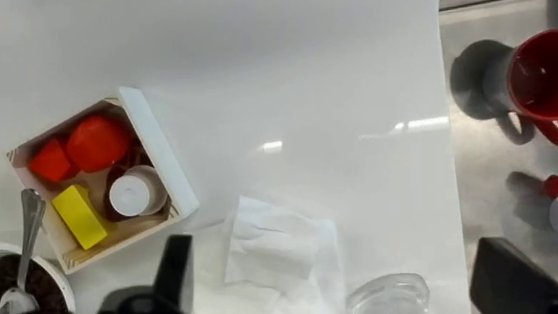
Please tell me the depth of the spot at (483, 124) as seen from the camera. In cm, please. Answer: 65.7 centimeters
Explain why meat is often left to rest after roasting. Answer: Resting lets the juices settle back through the meat, so less is lost when it is carved.
So which is further, the spot at (528, 173) or the spot at (334, 194)? Answer: the spot at (528, 173)
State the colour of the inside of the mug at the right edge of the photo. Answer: The inside of the mug is red.
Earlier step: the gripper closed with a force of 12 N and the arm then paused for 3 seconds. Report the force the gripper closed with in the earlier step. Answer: The gripper closed with a force of 12 N.
So how far away from us is the spot at pixel (490, 199) in this picture? In cm, please. Answer: 66.2 centimeters
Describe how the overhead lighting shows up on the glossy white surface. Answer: As small bright reflections.
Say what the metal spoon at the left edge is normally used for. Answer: Scooping, stirring or eating food.
